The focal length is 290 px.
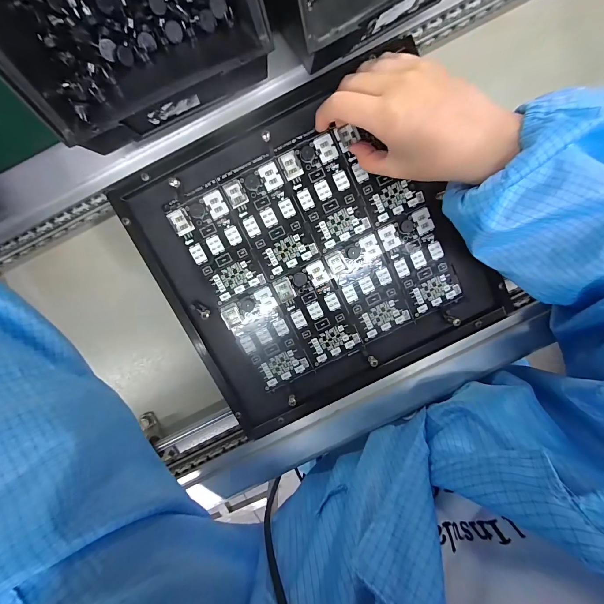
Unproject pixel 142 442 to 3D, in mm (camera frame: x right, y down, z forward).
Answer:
(-138, 121, 253)

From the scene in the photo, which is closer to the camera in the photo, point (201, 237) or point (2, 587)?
point (2, 587)

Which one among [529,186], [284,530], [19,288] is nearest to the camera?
[529,186]

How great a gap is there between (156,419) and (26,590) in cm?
27.8

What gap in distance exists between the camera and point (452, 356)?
0.978 ft

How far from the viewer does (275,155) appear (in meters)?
0.26

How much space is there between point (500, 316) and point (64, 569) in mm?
373

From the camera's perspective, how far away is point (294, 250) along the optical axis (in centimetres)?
27.9

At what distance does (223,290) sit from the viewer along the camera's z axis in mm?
281

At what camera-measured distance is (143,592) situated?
0.15m

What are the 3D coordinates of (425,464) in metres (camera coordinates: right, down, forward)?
(0.085, 0.111, 0.200)

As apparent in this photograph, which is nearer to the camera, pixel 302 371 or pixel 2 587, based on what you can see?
pixel 2 587

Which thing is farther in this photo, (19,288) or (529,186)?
(19,288)

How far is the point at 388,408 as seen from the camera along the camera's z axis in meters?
0.30

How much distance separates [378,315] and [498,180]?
0.15m

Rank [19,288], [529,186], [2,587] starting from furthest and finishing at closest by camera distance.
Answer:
[19,288]
[529,186]
[2,587]

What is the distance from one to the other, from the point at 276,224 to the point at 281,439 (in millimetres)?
223

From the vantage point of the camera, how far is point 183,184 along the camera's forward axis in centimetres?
26.4

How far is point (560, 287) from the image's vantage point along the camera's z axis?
0.802ft

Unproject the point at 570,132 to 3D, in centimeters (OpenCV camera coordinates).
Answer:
(15.6, -9.9, 16.9)

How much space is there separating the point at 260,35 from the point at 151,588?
12.98 inches

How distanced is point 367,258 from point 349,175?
0.259ft

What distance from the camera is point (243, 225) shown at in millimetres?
273
